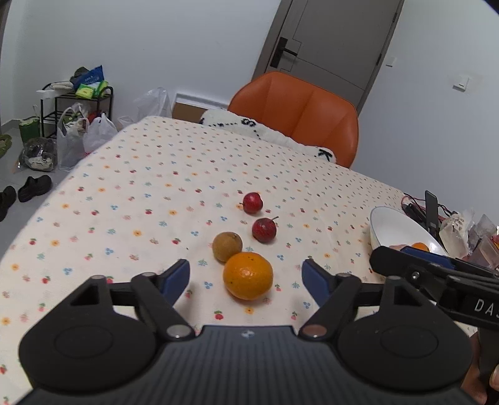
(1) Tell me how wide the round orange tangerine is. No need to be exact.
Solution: Best guess: 4 cm.
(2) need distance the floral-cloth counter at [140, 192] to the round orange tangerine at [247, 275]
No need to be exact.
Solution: 16 cm
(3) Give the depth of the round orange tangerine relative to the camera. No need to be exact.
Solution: Around 16 cm.
